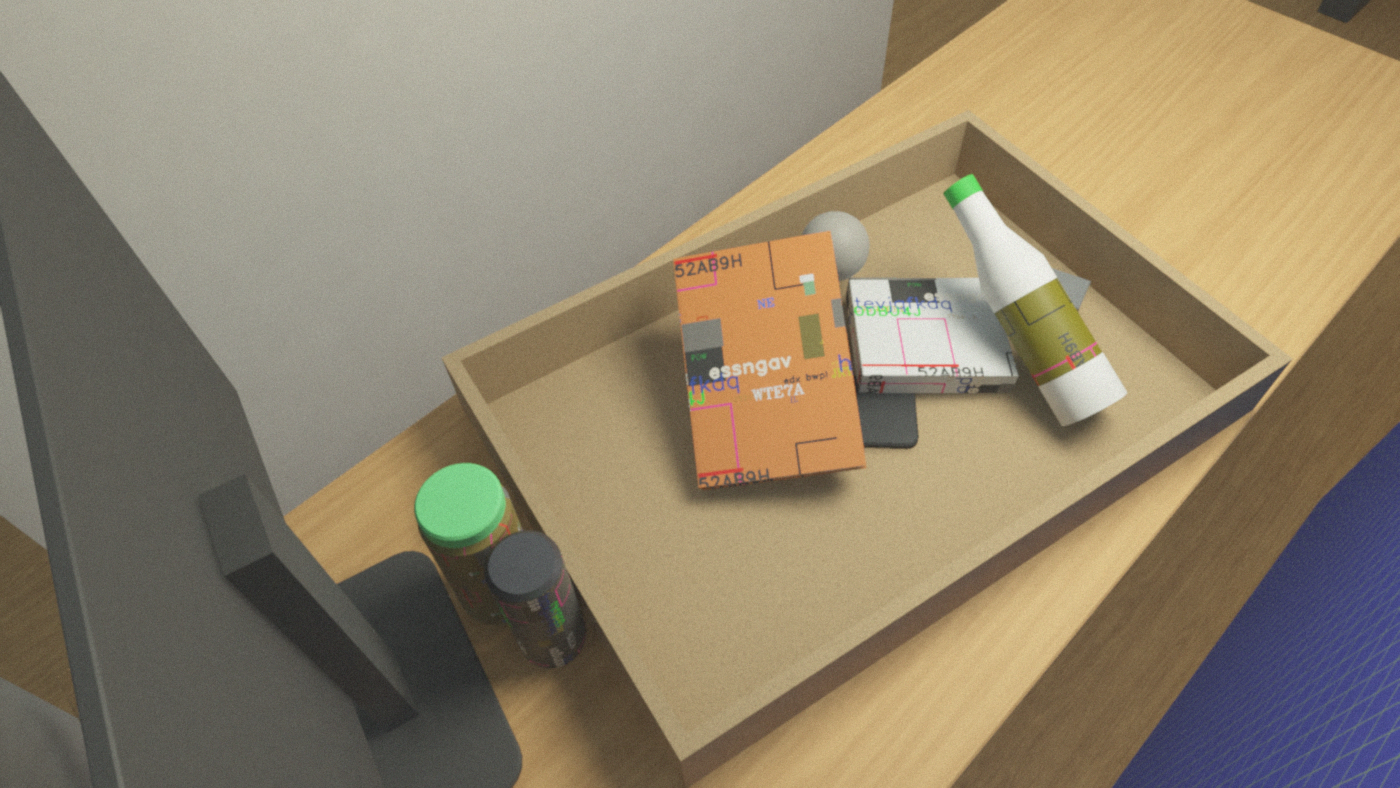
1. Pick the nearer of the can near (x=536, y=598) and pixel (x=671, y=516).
can near (x=536, y=598)
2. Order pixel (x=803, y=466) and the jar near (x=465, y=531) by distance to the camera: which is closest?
jar near (x=465, y=531)
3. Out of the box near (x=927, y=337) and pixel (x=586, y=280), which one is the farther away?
pixel (x=586, y=280)
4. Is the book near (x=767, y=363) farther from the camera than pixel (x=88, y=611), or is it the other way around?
book near (x=767, y=363)
